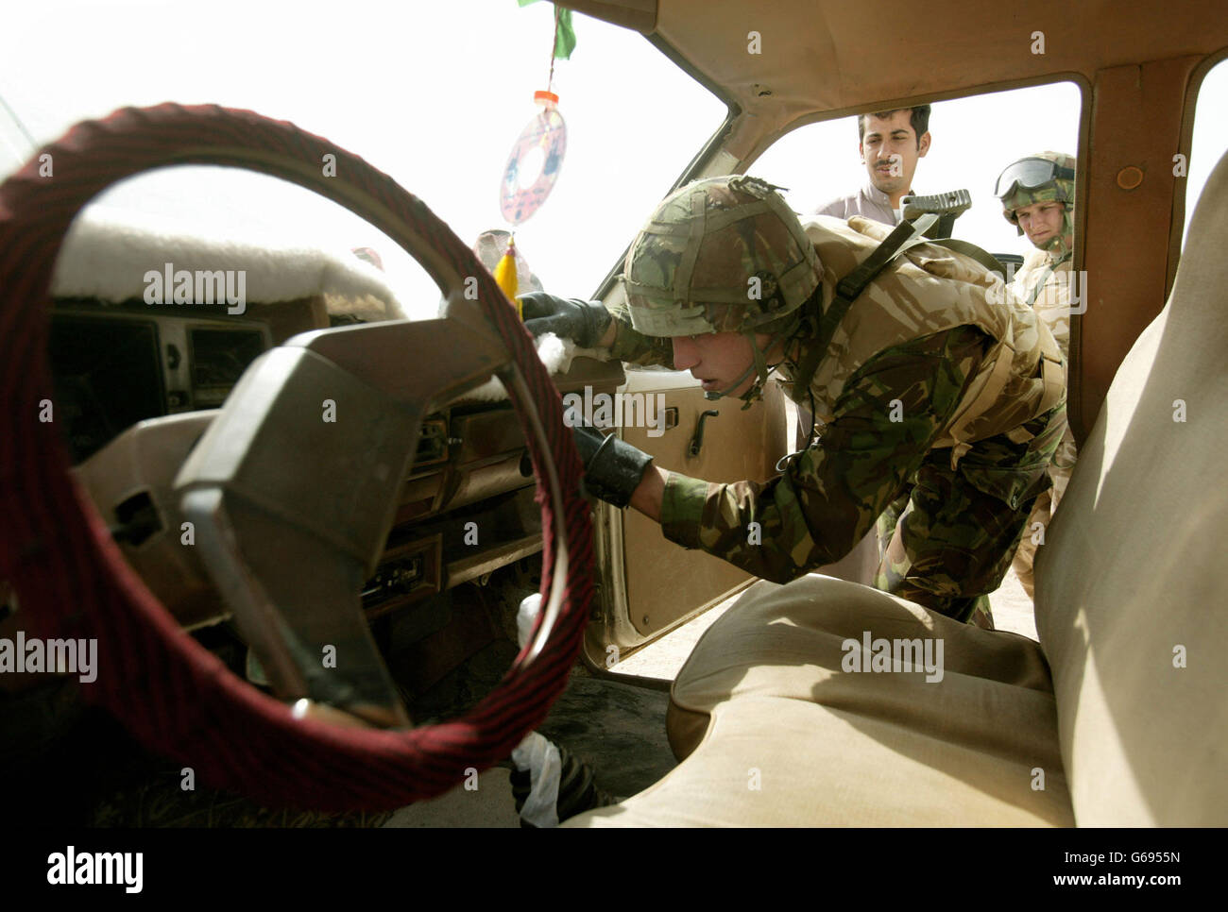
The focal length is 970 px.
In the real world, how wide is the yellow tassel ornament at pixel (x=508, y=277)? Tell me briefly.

Roughly 0.02 m.

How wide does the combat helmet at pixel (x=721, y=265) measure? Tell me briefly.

Close to 0.27 m.

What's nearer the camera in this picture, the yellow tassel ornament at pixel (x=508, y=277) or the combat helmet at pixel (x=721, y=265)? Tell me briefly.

The yellow tassel ornament is closer.

